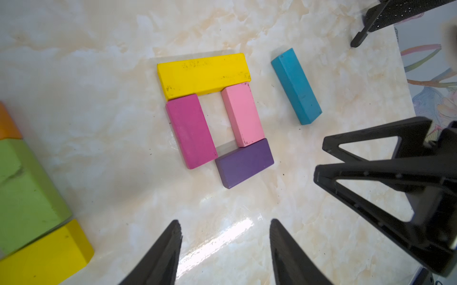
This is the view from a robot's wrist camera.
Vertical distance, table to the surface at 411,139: 4 inches.
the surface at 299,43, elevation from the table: 0 inches.
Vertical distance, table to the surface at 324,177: 3 inches.
